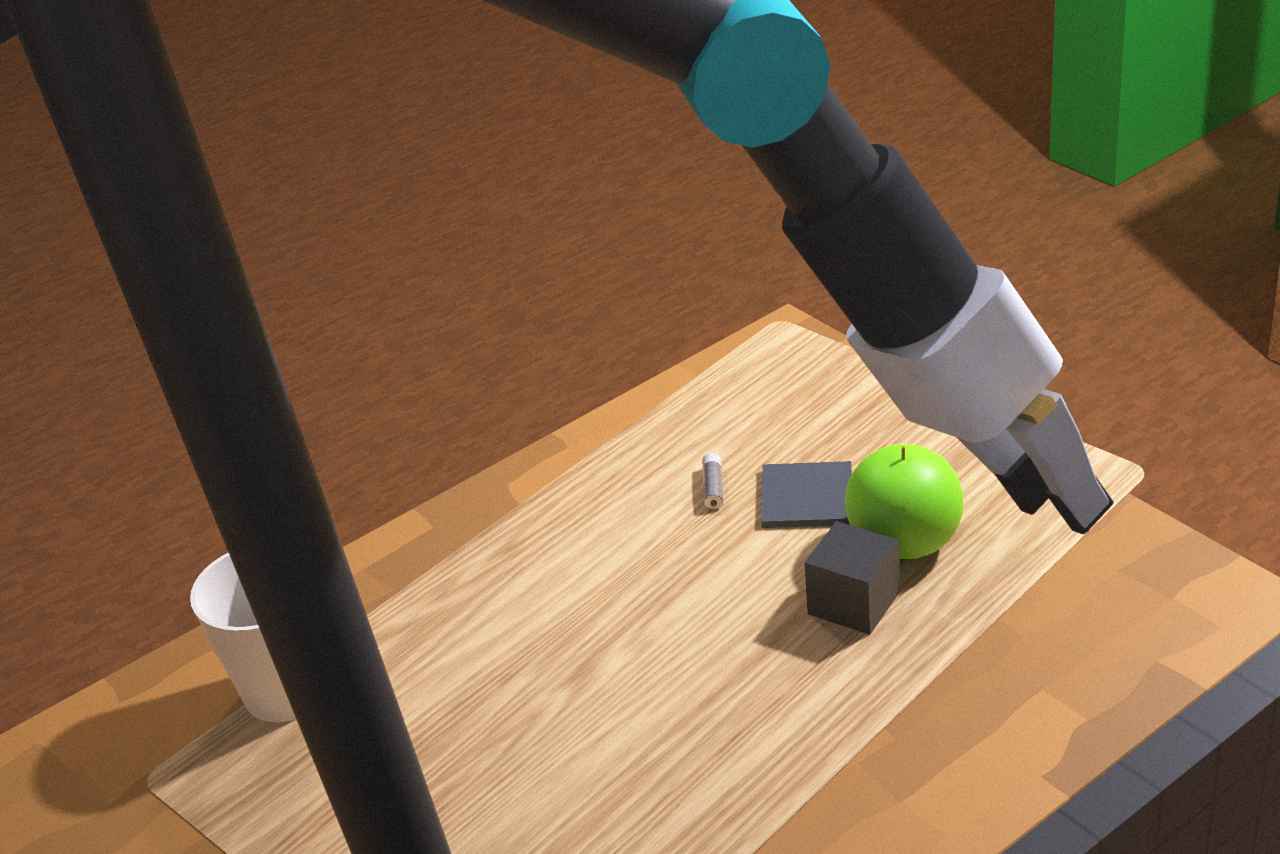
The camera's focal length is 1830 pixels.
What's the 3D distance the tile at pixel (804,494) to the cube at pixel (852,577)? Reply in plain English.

About 15 cm apart.

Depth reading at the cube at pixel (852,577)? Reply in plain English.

119 cm, roughly.

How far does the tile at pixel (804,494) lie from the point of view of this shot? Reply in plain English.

It's 133 cm away.

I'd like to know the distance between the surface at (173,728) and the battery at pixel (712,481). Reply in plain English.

The distance is about 42 cm.

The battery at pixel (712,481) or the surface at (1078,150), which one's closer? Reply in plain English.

The battery at pixel (712,481), by the look of it.

